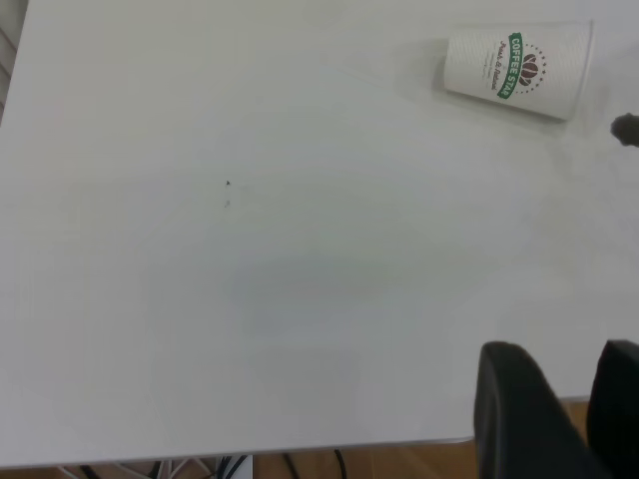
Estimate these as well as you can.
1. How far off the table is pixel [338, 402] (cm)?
0 cm
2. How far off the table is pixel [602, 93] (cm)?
0 cm
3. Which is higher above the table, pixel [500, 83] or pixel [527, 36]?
pixel [527, 36]
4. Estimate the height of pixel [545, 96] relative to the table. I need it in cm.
4 cm
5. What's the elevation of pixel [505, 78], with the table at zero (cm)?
5 cm
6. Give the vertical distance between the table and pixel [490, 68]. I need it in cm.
5 cm
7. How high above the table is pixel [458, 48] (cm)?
5 cm
